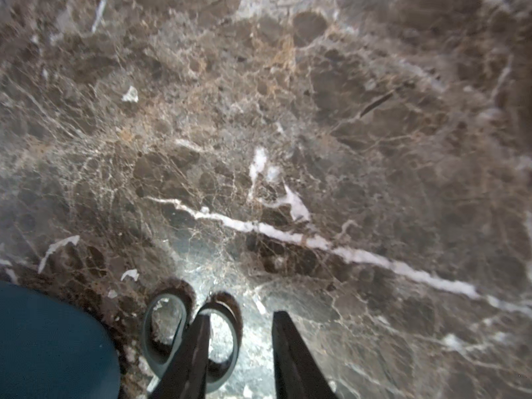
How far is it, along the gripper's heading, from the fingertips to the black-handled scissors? 2.0 centimeters
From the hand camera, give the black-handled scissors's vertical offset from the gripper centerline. 5.2 centimeters down
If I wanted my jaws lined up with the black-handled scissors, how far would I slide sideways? 4.9 centimeters to the left
